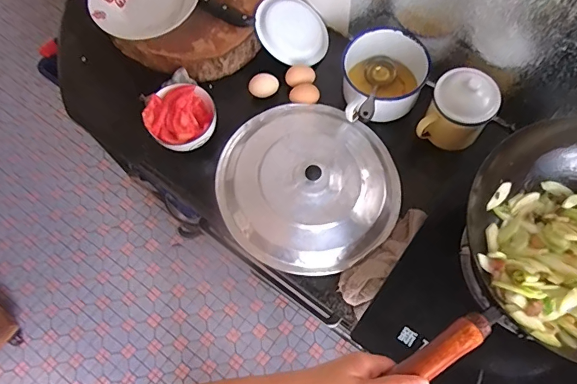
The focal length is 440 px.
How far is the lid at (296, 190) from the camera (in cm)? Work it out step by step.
Endpoints: (215, 190), (401, 190)
Actual span: about 31.2 cm
Span in the image = 401 - 215 = 186 px
Distance = focal length * actual span / span in the image = 440 * 31.2 / 186 = 73.8 cm
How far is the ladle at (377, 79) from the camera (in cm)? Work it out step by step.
Endpoints: (377, 57), (368, 121)
Actual span: about 11.0 cm
Span in the image = sqrt((377 - 368)^2 + (121 - 57)^2) = 65 px
Distance = focal length * actual span / span in the image = 440 * 11.0 / 65 = 74.5 cm
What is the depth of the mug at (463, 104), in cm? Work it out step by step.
Endpoints: (479, 70), (443, 150)
Actual span: about 14.5 cm
Span in the image = sqrt((479 - 443)^2 + (150 - 70)^2) = 88 px
Distance = focal length * actual span / span in the image = 440 * 14.5 / 88 = 72.5 cm
